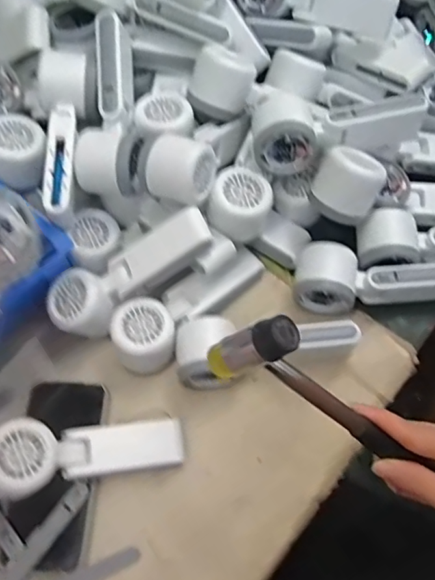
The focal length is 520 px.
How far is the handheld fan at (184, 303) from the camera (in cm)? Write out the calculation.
Edge pixels: (122, 364), (245, 248)
Real size ~ 16.6 cm
Apparent size = sqrt((245 - 122)**2 + (364 - 248)**2) = 169 px
Depth = focal length * real size / apparent size = 520 * 16.6 / 169 = 51.1 cm
